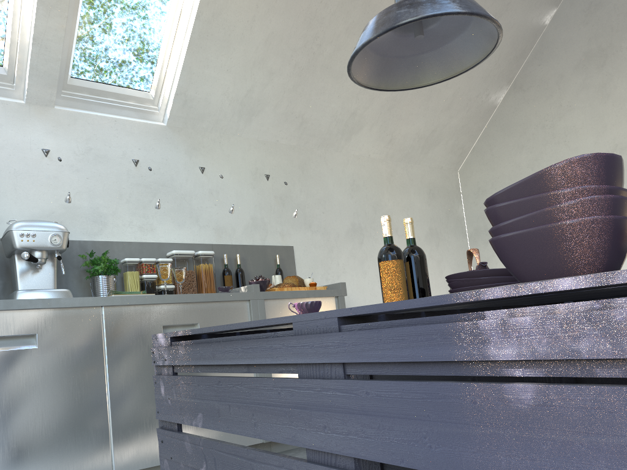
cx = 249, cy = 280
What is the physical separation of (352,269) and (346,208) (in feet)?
1.81

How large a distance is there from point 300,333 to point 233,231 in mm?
3163

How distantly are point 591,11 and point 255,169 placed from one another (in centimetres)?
333

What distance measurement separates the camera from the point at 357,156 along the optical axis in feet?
16.4

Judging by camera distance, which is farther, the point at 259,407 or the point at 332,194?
the point at 332,194

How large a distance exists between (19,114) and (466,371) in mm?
3375

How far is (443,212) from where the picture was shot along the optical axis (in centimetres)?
559

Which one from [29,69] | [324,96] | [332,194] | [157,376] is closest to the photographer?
[157,376]

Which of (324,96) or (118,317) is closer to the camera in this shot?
(118,317)

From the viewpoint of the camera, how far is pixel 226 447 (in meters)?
1.23

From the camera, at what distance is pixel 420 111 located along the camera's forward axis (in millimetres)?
5004

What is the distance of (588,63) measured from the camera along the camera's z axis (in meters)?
4.72

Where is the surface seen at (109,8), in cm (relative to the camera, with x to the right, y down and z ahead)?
(-86, -174, 343)

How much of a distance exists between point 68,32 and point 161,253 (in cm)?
151

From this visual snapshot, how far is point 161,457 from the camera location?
154cm

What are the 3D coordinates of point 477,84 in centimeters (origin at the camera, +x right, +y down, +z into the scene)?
(221, -187, 511)

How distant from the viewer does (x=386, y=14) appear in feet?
4.70

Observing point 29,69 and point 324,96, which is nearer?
point 29,69

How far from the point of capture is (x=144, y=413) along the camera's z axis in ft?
9.76

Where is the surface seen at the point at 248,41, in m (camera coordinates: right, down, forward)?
(0.02, -1.70, 3.81)

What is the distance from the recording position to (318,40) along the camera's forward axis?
4.05 metres

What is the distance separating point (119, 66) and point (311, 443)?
133 inches

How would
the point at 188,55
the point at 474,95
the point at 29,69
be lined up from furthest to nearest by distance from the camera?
1. the point at 474,95
2. the point at 188,55
3. the point at 29,69
